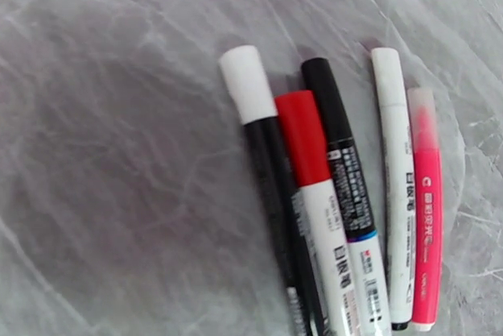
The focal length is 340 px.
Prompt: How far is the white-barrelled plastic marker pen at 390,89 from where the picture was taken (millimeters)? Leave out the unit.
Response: 143

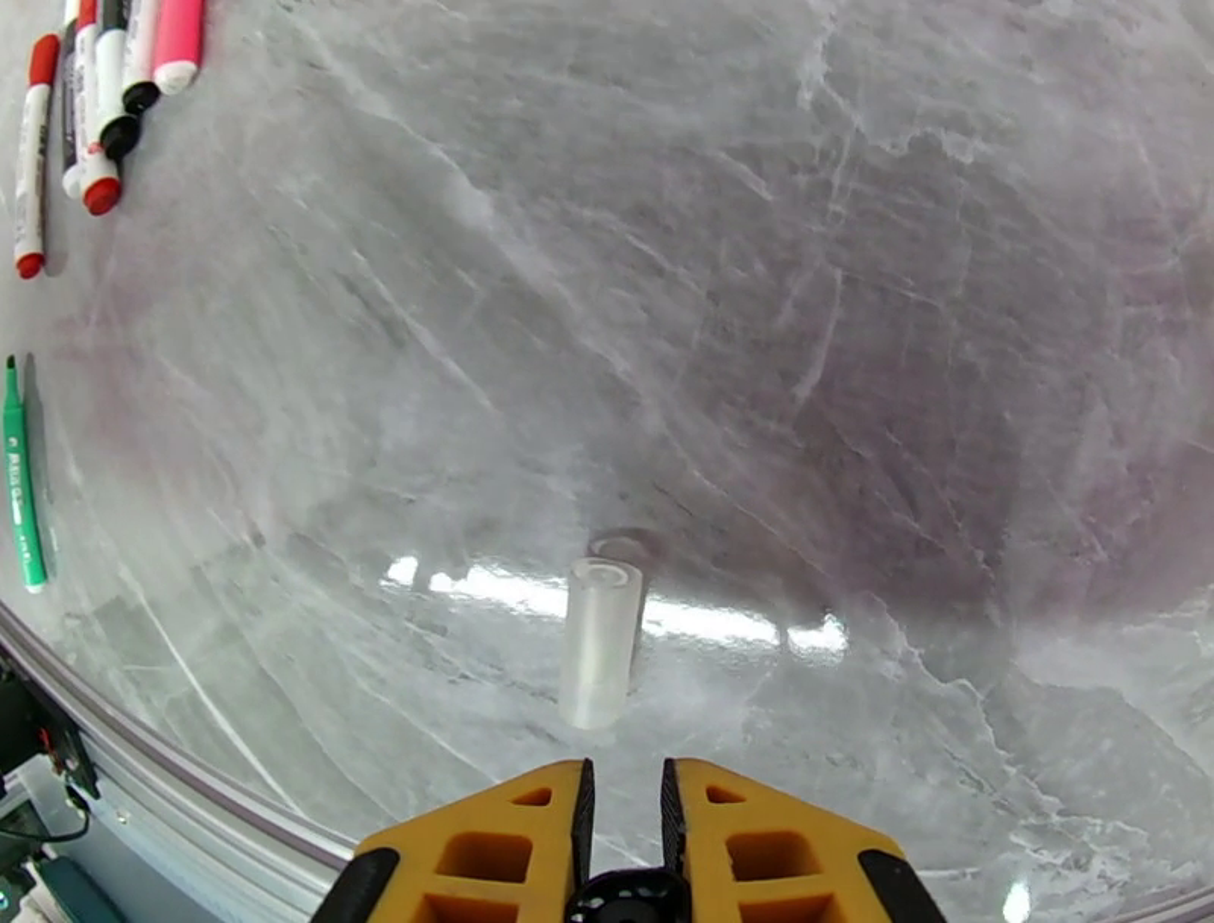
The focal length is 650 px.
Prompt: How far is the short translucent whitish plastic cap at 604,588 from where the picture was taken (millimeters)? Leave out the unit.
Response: 137

